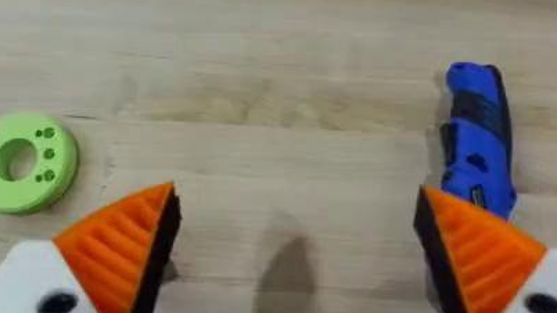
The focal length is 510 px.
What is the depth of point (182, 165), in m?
0.440
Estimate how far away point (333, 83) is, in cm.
45.5
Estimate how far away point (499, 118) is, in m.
0.399
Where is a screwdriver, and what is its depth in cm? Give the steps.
Position in the image: (478, 139)
Opposite edges: (441, 140), (511, 140)
Size in pixels = 511 - 441 = 70 px
Actual size: about 5.3 cm
Distance = focal length * actual size / size in pixels = 510 * 5.3 / 70 = 38.6 cm
